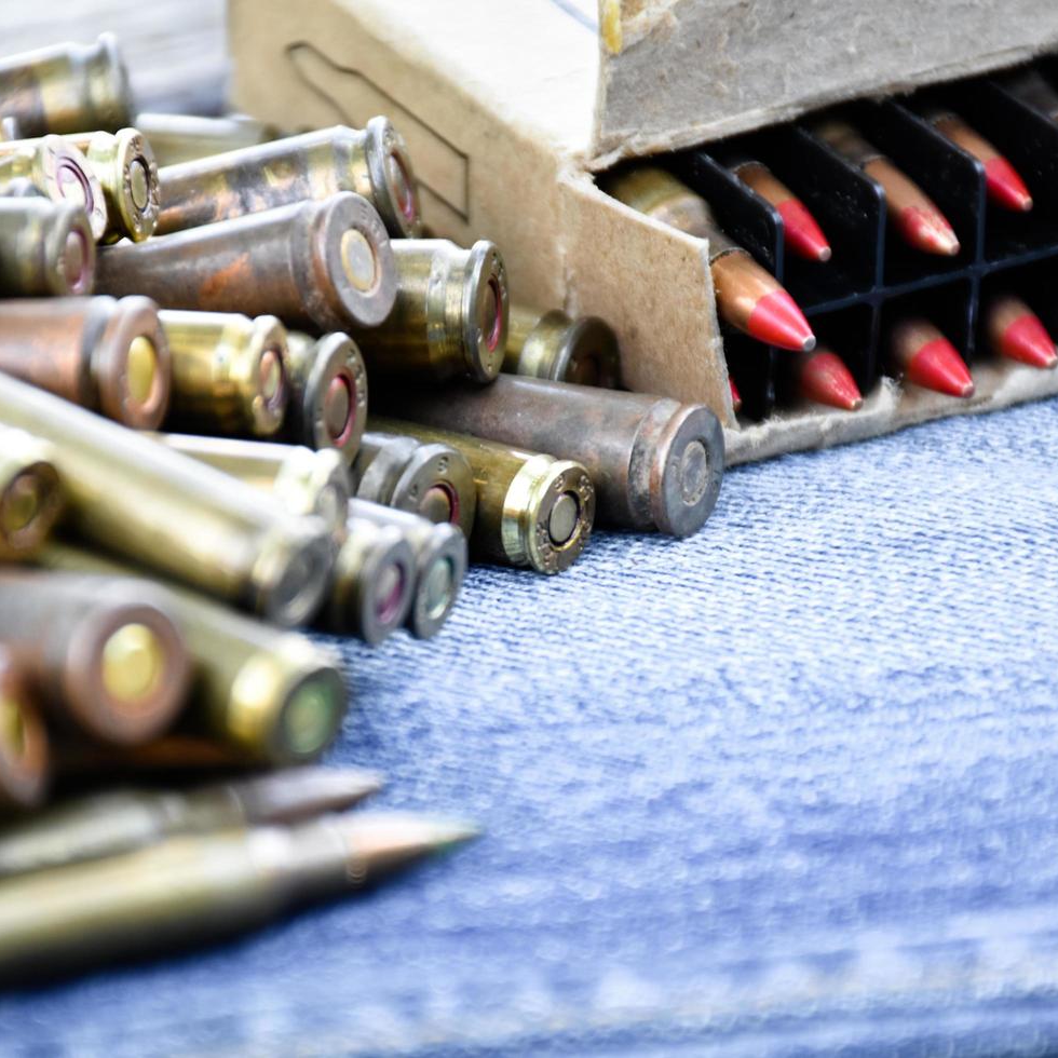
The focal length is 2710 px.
Which is the more distant of the brass cartridge case at (89, 923) and the rifle cartridge at (270, 266)? -> The rifle cartridge.
Along the viewing direction, how far away is the cartridge rim at (682, 466)? [cm] -> 25.6 centimetres.
What is the distance between pixel (846, 366) and the cartridge rim at (682, 466), measured point to point? [cm] -> 3.2 centimetres.
closest to cam between pixel (673, 457) and pixel (840, 898)? -> Pixel (840, 898).
Let me check the distance from the red-tipped bullet at (895, 192) to the brass cartridge case at (89, 923). [cm] -> 12.6 centimetres.
